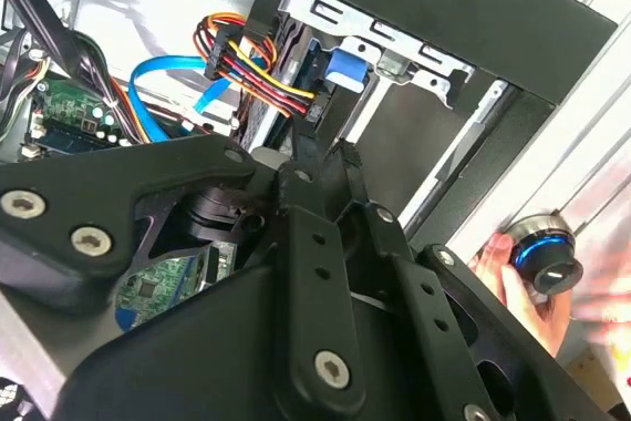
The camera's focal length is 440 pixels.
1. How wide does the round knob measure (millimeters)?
The round knob has a width of 62 millimeters.
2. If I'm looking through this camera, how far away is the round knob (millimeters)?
Measured from the camera, the round knob is 407 millimeters away.
